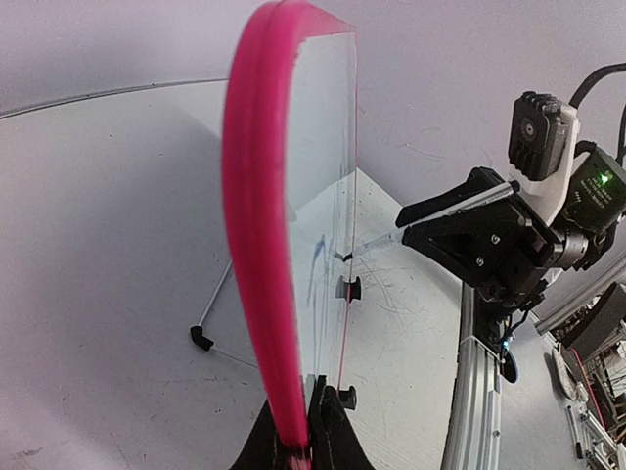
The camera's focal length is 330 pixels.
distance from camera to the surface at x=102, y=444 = 18 cm
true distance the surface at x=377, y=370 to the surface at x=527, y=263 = 24 cm
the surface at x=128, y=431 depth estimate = 20 cm
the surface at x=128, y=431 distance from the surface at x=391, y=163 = 73 cm
